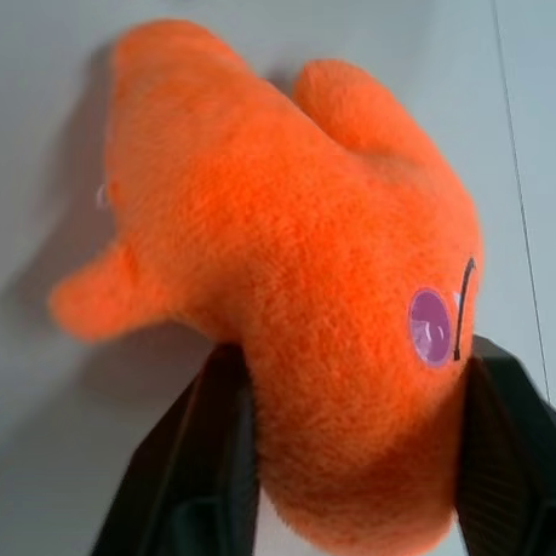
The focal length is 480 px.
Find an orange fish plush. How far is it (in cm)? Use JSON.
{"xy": [301, 303], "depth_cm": 7.0}
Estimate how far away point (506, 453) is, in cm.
6.3
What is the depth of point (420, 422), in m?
0.070
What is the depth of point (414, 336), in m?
0.071
